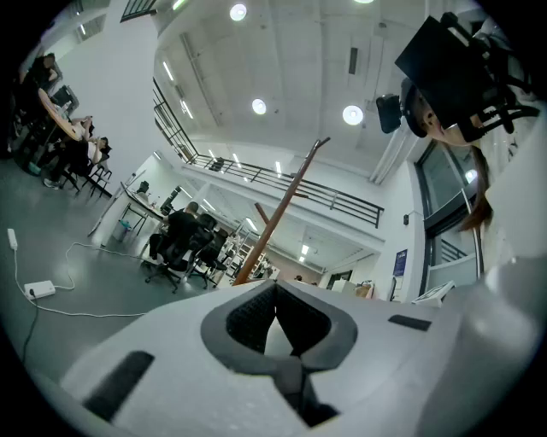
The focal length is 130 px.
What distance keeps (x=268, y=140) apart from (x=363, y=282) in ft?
21.208

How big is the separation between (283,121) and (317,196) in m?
3.715

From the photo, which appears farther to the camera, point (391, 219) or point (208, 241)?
point (391, 219)

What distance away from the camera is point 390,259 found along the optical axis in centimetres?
205.7

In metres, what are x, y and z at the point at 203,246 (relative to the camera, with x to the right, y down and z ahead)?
(-1.070, 0.437, 1.798)

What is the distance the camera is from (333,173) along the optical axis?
4.487 m

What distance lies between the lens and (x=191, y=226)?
1534mm

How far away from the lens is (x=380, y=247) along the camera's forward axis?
2.604 m

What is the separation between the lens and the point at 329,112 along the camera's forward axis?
11.871ft

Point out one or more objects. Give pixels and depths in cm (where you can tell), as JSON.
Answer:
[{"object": "dark strap", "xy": [299, 391]}, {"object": "leaning pole", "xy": [278, 213], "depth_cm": 48.3}]

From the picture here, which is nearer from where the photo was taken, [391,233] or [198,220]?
[198,220]

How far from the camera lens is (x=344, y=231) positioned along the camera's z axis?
10.076 feet

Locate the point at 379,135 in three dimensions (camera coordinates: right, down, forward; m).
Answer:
(3.443, -2.717, 3.110)

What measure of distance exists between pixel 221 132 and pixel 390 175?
796.4 centimetres

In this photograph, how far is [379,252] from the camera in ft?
8.486

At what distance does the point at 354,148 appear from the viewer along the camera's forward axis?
163.92 inches

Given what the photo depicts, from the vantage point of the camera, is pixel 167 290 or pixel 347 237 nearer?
pixel 167 290

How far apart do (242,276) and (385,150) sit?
4.528 m
